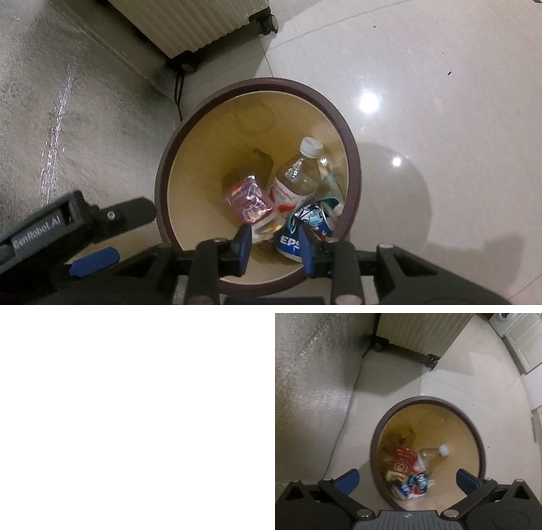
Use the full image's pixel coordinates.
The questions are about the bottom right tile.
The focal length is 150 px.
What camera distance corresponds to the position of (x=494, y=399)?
846 mm

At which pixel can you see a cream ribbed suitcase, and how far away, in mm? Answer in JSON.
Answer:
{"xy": [424, 322], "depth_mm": 510}

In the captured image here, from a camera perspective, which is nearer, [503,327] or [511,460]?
[511,460]

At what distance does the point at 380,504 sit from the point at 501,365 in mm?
1503

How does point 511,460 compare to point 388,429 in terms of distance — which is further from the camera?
point 511,460

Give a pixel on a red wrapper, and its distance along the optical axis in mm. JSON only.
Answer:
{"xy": [404, 459], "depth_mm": 383}

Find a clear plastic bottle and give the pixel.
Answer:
[432, 453]

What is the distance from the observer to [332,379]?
270 millimetres

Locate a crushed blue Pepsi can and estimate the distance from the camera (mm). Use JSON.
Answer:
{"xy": [417, 482], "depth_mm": 375}

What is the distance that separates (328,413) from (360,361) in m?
0.309

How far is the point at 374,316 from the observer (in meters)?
0.473

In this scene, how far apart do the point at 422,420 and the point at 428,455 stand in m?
0.097

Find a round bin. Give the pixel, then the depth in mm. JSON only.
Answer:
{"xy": [454, 433], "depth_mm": 360}

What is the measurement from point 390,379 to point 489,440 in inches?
22.81

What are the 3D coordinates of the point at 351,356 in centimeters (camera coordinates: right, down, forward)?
(-16.2, -19.4, 37.6)

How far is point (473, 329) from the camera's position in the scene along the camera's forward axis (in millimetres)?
1319

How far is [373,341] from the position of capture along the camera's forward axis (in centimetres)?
62.8

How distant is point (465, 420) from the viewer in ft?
1.049

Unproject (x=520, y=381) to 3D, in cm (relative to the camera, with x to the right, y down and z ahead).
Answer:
(120.5, -46.7, 121.7)

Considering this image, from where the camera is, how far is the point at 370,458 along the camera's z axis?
22.0 cm

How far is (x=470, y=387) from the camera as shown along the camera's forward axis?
0.790 meters

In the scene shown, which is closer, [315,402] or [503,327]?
[315,402]
